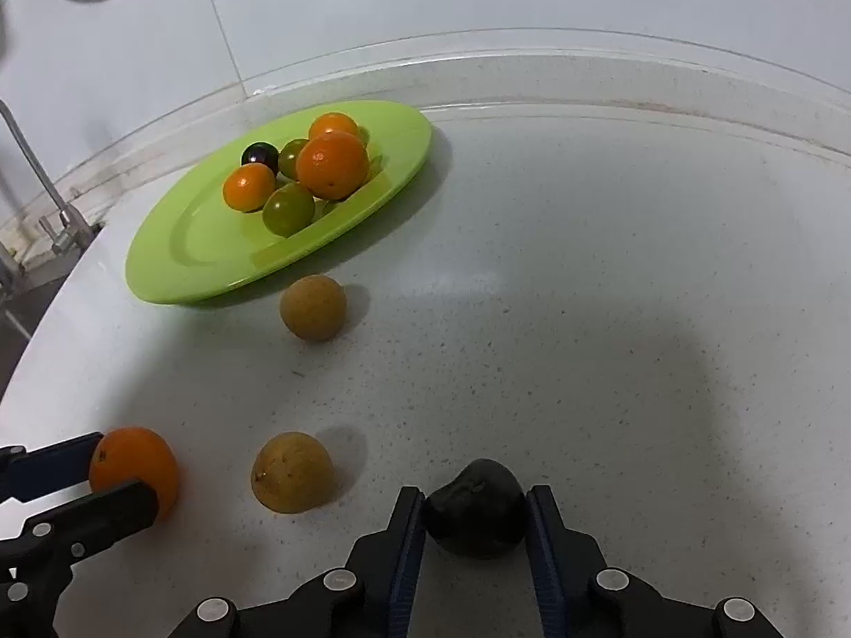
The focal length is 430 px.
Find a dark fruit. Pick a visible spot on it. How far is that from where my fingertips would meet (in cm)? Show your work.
Where the fingertips would meet: at (478, 502), depth: about 12.9 cm
Dark fruit: at (476, 509), depth: about 10.7 cm
Forward = object depth - fingertip depth = 10.7 - 12.9 = -2.2 cm
Right of the fingertips: about 0.0 cm
Down from the fingertips: about -0.5 cm
Total distance = sqrt(forward^2 + right^2 + down^2) = sqrt((-2.2)^2 + 0.0^2 + (-0.5)^2) = 2.3 cm
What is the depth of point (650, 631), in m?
0.061
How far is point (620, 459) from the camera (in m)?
0.132
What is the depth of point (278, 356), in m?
0.169
